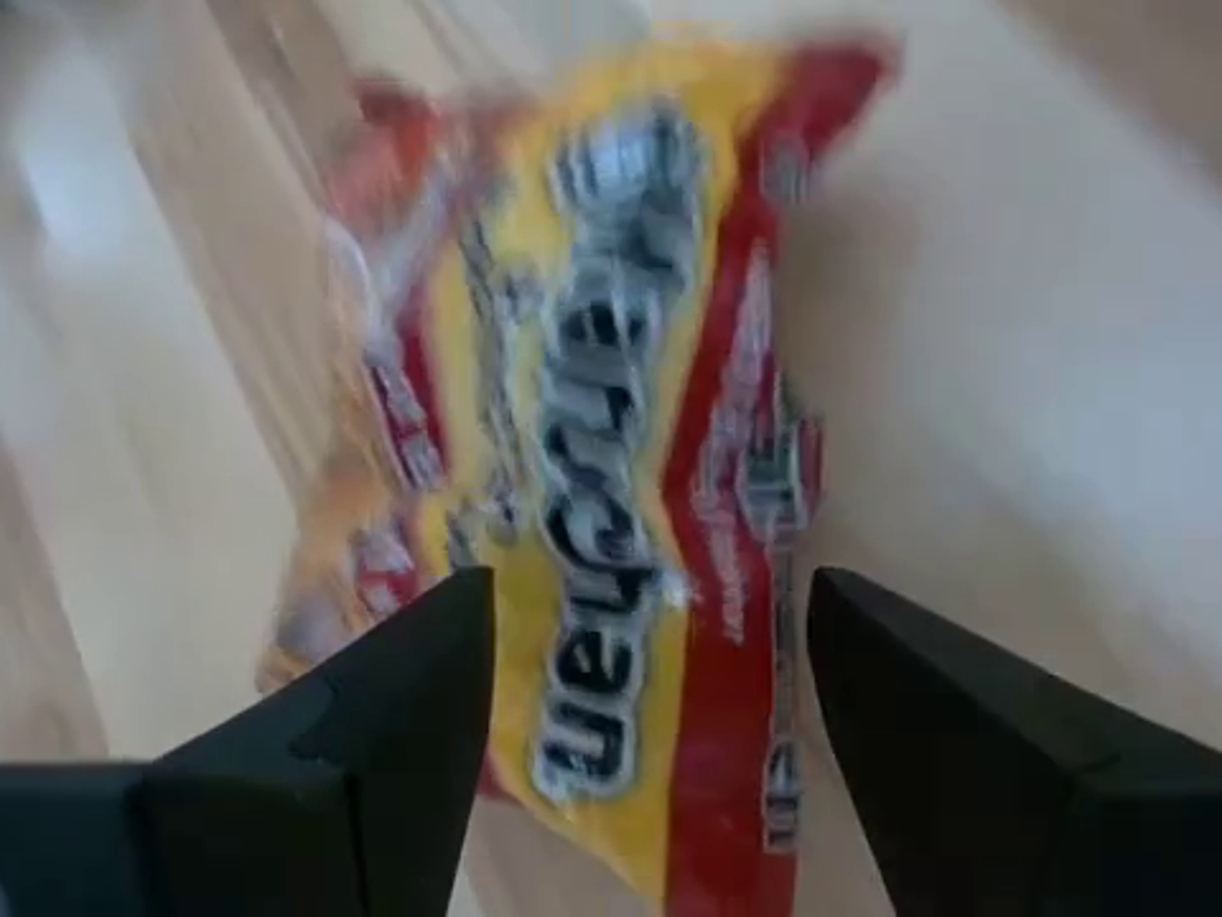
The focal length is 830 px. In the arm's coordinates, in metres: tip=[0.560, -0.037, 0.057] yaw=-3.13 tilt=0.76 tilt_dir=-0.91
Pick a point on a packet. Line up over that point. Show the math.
Packet: at (609, 561)
Spot straight below the gripper: (671, 607)
Error right in the image ≈ -0.007 m
Error up in the image ≈ 0.006 m
Image right, in the arm's axes = (cos(yaw), sin(yaw)) = (cos(-3.13), sin(-3.13)) = (-1.000, -0.012)
Image up, in the arm's axes = (-sin(yaw), cos(yaw)) = (0.012, -1.000)
Move = error right * image right + error up * image up = -0.007 * (-1.000, -0.012) + 0.006 * (0.012, -1.000) = (0.007, -0.006) m
Target = tip + move = (0.560, -0.037) + (0.007, -0.006) = (0.567, -0.043) m
Length of the move = sqrt(0.007^2 + (-0.006)^2) = 0.009 m
Lined up before moving (within 0.02 m)? 0.009 < 0.02, so yes
